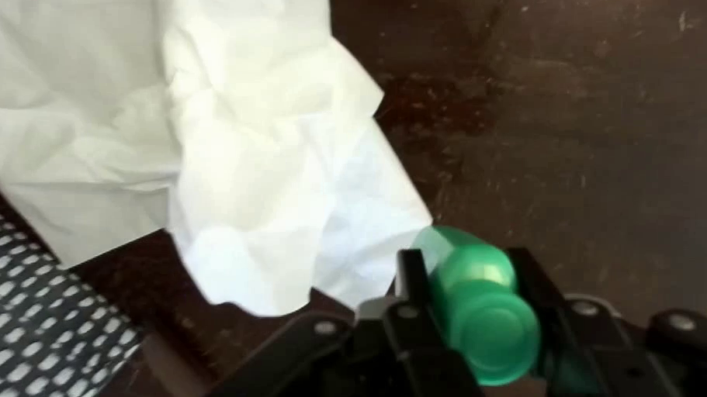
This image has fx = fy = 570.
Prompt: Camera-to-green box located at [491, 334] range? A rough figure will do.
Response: It's about 0.13 m away.

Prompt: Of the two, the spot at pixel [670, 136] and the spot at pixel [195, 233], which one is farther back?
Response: The more distant is the spot at pixel [670, 136].

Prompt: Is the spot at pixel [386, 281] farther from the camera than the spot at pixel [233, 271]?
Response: yep

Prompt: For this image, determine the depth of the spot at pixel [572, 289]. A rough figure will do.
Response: It's 0.32 m away.

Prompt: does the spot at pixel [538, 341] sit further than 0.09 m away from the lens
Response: yep

